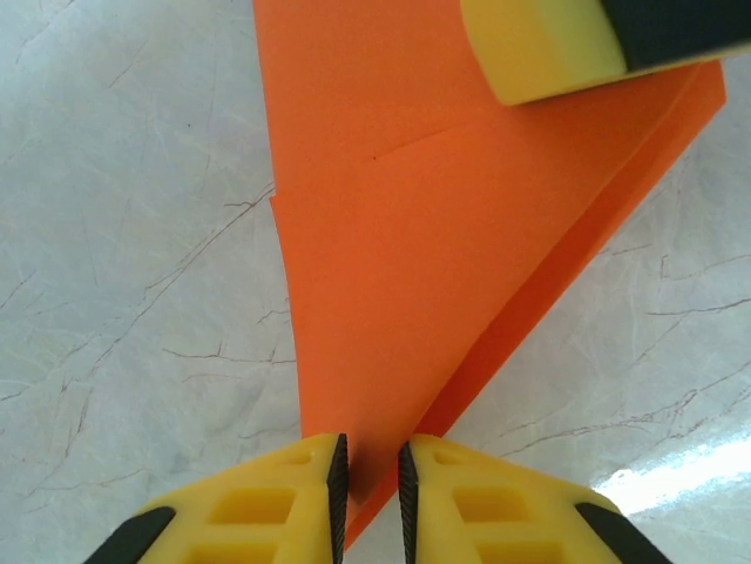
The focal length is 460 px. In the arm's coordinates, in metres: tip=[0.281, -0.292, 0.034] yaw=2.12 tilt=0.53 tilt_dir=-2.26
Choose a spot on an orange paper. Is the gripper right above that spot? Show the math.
Orange paper: at (439, 212)
Spot straight below the gripper: (378, 448)
Offset right in the image ≈ 0.014 m
Offset up in the image ≈ 0.050 m
Image right, in the arm's axes = (cos(yaw), sin(yaw)) = (cos(2.12), sin(2.12)) = (-0.522, 0.853)
Image up, in the arm's axes = (-sin(yaw), cos(yaw)) = (-0.853, -0.522)
Move = offset right × image right + offset up × image up = 0.014 × (-0.522, 0.853) + 0.050 × (-0.853, -0.522) = (-0.050, -0.014) m
Goal = tip + move = (0.281, -0.292) + (-0.050, -0.014) = (0.231, -0.306) m
Distance to move = √((-0.050)² + (-0.014)²) = 0.052 m
Lined up (within 0.02 m)? 0.052 ≥ 0.02, so no
